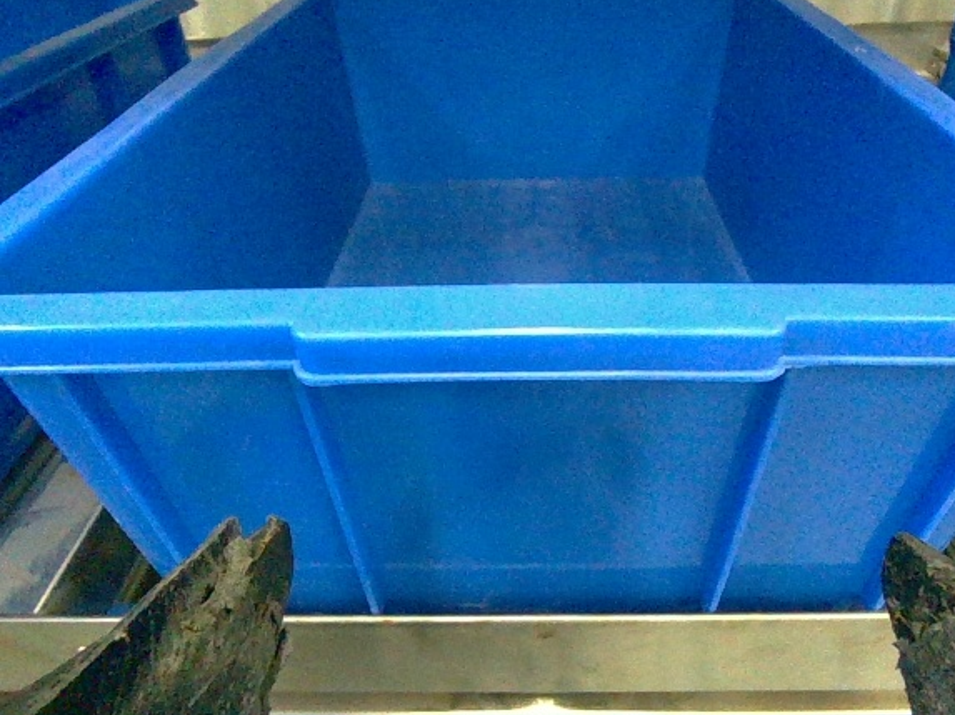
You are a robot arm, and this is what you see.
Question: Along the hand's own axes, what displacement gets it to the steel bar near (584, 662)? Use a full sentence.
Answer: In the end effector's own frame, reaching the steel bar near (584, 662) takes a move of 1.2 centimetres right, 15.6 centimetres down and 10.1 centimetres forward.

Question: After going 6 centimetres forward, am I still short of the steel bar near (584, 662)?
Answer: yes

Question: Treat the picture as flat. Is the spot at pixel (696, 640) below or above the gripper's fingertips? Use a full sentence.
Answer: In the picture, the spot at pixel (696, 640) is below the gripper's fingertips.

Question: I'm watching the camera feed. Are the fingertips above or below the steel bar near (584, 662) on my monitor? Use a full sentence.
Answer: The fingertips appear above the steel bar near (584, 662) in the photo.

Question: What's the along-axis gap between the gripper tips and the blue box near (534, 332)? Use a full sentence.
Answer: In the gripper's forward direction, the gap from the tips to the blue box near (534, 332) measures 6.4 centimetres.

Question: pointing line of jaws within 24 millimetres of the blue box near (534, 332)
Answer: yes

